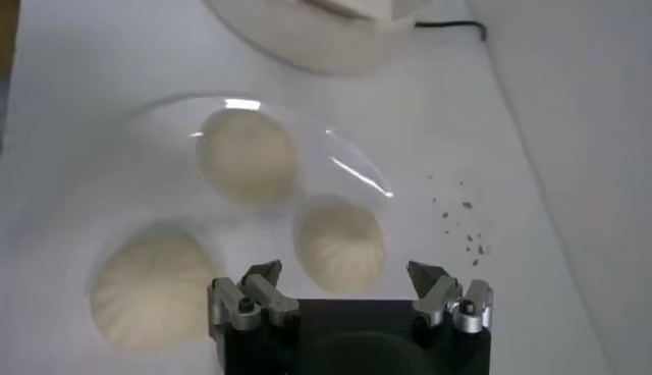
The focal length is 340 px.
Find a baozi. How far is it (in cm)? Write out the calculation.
Location: (341, 243)
Edges: (339, 198), (339, 292)
Size in pixels = 292 - 198 = 94 px
Actual size ~ 9.1 cm
Depth = focal length * actual size / size in pixels = 340 * 9.1 / 94 = 32.9 cm
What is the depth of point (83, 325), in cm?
22.4
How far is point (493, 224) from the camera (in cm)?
42.1
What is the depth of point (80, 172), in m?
0.241
